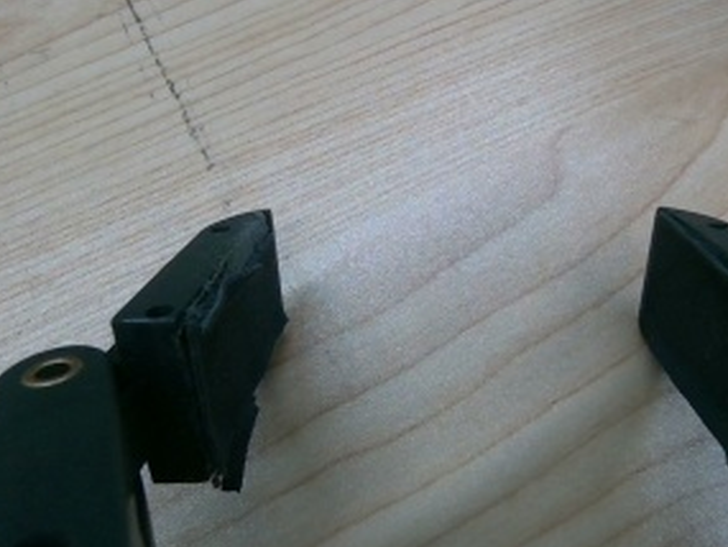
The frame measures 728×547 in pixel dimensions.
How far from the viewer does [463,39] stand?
0.140 meters

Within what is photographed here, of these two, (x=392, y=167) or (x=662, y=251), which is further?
(x=392, y=167)

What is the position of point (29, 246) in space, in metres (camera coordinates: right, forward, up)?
(-0.070, 0.125, 0.006)

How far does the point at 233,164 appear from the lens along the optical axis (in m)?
0.130

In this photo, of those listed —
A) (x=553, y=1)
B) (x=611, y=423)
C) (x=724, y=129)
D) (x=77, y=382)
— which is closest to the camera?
(x=77, y=382)

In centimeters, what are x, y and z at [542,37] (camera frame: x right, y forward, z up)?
(4.6, 13.9, 6.2)

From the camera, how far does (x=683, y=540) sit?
0.090 meters

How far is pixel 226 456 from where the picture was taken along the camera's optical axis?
0.080m

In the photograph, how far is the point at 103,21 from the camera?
0.496ft

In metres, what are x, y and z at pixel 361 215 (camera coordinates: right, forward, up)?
(0.000, 0.122, 0.013)

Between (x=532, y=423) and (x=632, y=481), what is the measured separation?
0.066ft

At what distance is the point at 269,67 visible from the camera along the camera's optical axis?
0.463 feet

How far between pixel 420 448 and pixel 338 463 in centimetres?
1.5

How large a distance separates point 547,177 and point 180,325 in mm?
87

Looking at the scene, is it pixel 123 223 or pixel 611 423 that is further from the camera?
pixel 123 223

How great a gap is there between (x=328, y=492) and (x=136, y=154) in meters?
0.087

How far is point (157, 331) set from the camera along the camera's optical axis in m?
0.069

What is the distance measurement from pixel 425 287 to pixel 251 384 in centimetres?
4.2

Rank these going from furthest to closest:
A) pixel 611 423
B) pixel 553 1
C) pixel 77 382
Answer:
pixel 553 1 > pixel 611 423 > pixel 77 382

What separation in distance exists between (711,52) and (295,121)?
0.108 m

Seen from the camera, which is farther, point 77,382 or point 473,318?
point 473,318

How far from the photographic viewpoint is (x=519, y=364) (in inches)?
4.14

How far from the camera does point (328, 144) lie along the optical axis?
0.130 metres
